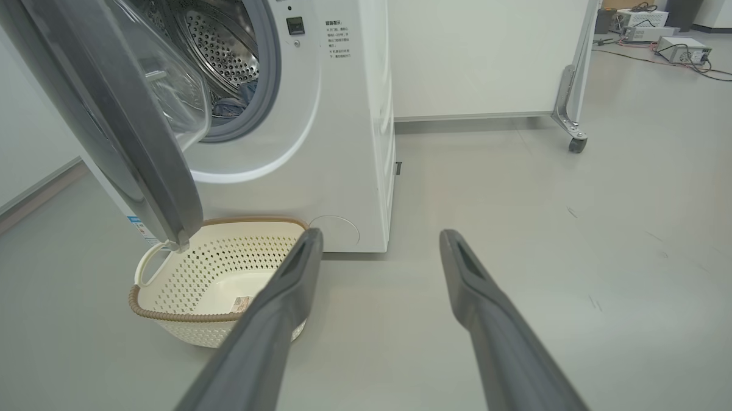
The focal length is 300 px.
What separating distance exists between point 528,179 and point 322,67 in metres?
0.656

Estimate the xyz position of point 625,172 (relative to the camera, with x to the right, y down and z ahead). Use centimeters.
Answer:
(70.4, -9.0, 79.4)

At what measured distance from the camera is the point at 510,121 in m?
1.102

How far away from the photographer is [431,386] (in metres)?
0.431

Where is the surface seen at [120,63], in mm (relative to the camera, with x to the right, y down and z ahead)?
(-177, -103, 211)

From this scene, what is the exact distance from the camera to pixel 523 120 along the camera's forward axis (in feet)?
3.603

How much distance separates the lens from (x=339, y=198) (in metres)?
0.535

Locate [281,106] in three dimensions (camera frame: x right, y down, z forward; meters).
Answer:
(-0.129, -0.150, 0.458)

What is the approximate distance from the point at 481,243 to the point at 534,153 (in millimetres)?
447

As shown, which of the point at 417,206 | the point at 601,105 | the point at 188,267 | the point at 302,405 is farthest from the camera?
the point at 601,105

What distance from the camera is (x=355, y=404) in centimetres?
42.4

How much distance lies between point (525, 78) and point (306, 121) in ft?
2.607

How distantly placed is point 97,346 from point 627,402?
871 mm

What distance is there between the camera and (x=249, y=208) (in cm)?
57.1

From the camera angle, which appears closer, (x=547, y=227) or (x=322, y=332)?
(x=322, y=332)

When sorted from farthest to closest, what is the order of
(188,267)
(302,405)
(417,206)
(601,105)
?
(601,105) → (417,206) → (188,267) → (302,405)

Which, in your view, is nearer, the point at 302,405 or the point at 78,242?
the point at 302,405

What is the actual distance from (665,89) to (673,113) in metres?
0.292

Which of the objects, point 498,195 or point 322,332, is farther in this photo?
point 498,195

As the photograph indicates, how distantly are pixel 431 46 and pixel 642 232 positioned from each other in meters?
0.718

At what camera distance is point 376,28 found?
1.569 ft

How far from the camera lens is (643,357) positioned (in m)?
0.431

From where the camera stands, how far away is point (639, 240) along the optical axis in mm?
607
